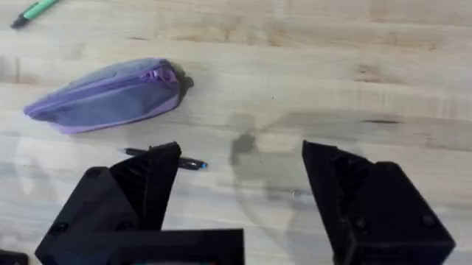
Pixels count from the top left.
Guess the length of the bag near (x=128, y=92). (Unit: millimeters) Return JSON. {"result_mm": 207}
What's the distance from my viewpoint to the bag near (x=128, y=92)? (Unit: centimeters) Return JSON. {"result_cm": 35.6}
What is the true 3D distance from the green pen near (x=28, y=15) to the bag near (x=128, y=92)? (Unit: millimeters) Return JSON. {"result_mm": 274}
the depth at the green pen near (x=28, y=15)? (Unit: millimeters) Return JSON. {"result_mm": 456}
